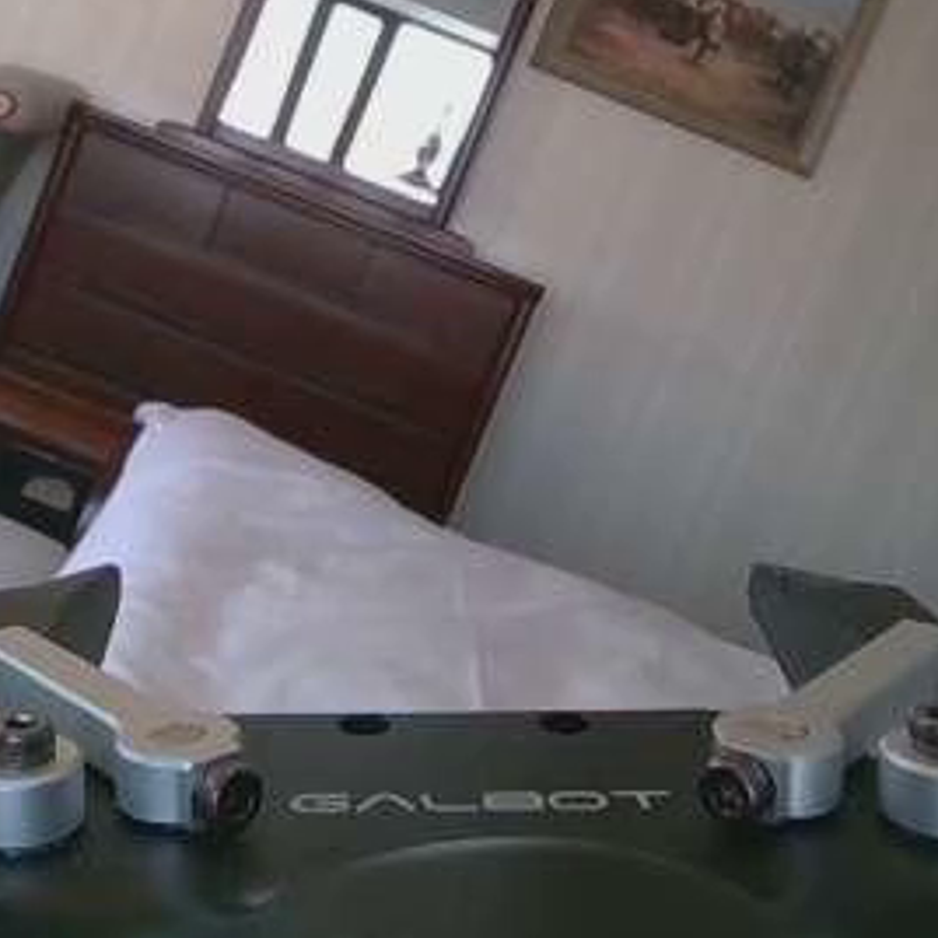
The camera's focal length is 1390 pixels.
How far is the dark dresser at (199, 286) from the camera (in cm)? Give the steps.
Real size: about 112.9 cm
Edges: (33, 226), (497, 394)
Size in pixels = sqrt((497 - 33)^2 + (394 - 226)^2) = 493 px
Depth = focal length * real size / size in pixels = 1390 * 112.9 / 493 = 318.3 cm
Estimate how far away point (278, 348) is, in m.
3.18
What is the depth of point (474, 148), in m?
3.59
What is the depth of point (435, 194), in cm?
359.5
